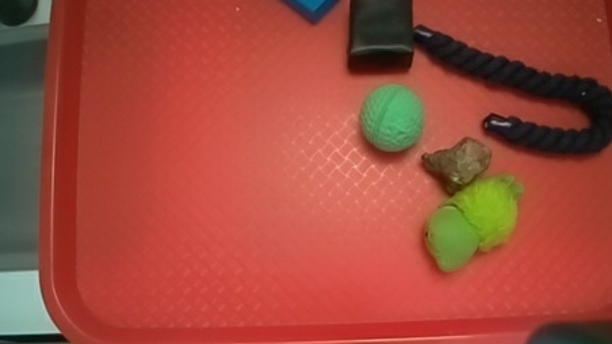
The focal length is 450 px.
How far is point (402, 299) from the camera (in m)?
0.301
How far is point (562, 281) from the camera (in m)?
0.304
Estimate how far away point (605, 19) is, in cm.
32.4
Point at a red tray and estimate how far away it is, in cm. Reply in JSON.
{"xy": [220, 294], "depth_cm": 30.0}
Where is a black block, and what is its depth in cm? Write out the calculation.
Position in the image: (381, 31)
Endpoints: (350, 31), (412, 31)
Apparent span = 412 - 350 = 62 px
Physical span ≈ 4.2 cm
Depth = focal length · physical span / apparent span = 450 · 4.2 / 62 = 30.5 cm
